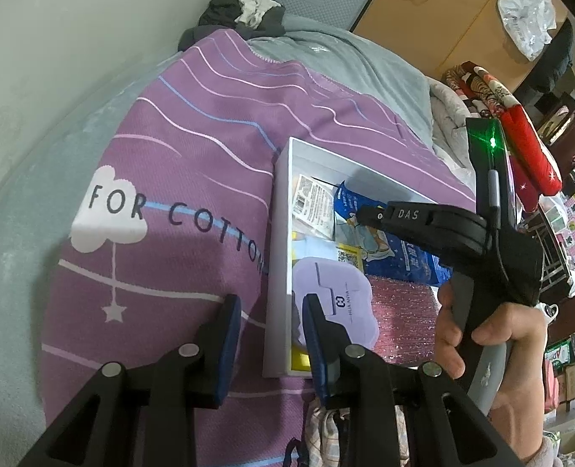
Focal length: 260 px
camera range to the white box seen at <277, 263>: 0.16 m
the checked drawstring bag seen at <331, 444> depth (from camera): 0.11 m
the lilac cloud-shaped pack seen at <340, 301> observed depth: 0.15 m
